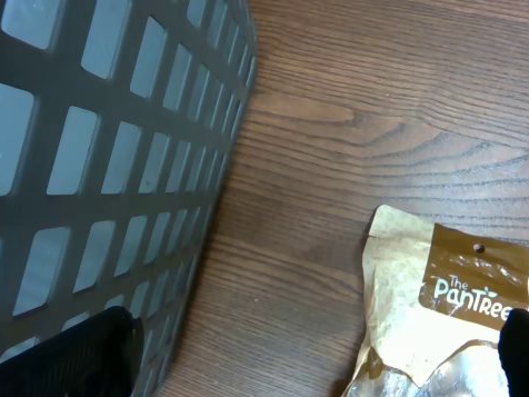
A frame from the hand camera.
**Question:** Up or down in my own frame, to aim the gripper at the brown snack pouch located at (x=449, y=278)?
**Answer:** Down.

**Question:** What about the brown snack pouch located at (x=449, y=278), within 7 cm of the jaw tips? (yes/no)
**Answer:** No.

